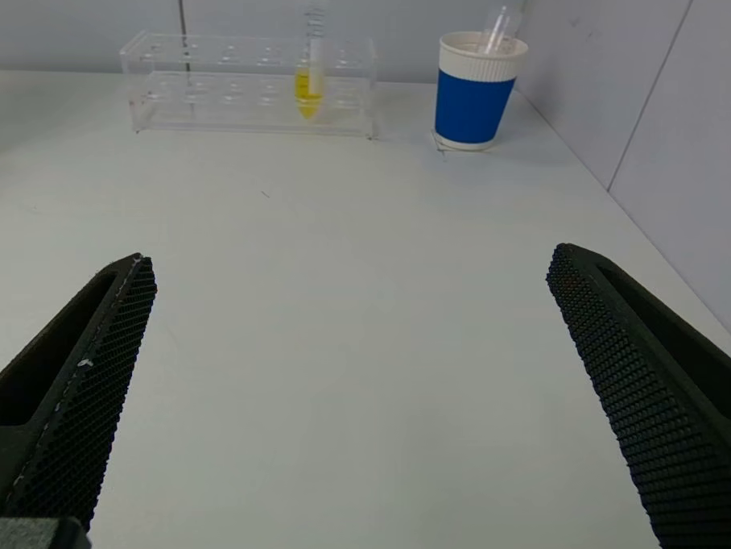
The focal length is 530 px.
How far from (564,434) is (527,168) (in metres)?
0.296

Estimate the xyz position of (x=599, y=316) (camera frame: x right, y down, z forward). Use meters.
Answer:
(0.046, 0.008, 0.109)

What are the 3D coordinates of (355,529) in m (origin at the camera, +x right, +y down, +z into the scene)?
(-0.005, 0.106, 0.215)

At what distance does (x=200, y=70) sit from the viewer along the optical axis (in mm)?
649

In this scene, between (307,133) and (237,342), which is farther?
(307,133)

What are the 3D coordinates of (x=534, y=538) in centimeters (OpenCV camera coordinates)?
(6.9, 11.0, 22.2)

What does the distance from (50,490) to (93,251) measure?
0.309m

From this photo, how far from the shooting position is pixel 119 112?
529 millimetres

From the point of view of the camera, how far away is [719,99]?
0.354 meters

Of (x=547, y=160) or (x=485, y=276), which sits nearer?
(x=485, y=276)

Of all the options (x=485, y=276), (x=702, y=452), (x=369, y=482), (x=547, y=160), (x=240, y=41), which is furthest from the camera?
(x=240, y=41)

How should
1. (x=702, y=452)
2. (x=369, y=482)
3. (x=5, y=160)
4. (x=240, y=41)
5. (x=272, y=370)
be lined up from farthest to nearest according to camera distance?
(x=240, y=41)
(x=5, y=160)
(x=272, y=370)
(x=369, y=482)
(x=702, y=452)

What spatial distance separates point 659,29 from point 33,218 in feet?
1.591

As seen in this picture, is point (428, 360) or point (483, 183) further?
point (483, 183)

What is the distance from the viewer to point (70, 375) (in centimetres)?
8.2

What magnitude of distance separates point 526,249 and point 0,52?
2.169 feet

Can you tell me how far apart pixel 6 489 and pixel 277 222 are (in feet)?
1.103

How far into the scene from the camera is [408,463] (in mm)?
243

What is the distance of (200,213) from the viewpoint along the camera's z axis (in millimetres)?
392

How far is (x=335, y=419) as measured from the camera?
0.258 m

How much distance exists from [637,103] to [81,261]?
435 mm

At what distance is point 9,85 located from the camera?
0.575 m

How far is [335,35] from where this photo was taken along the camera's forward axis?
2.120 feet
